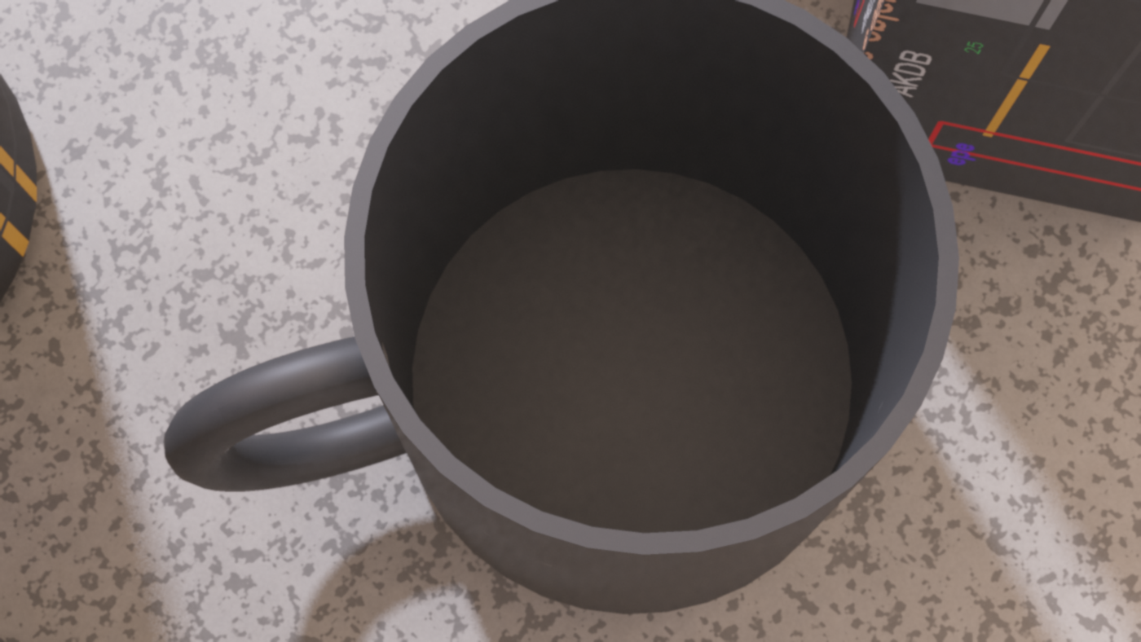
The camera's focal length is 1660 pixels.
estimated depth of the mug located at [620, 298] (m) ... 0.326
camera-nearest of point [844, 24] and point [803, 79] ... point [803, 79]
distance from camera to point [334, 296] (m) ... 0.330
the mug located at [620, 298] to point [803, 79] dist (m) ... 0.072
point [541, 148] z distance from camera (m) ... 0.312
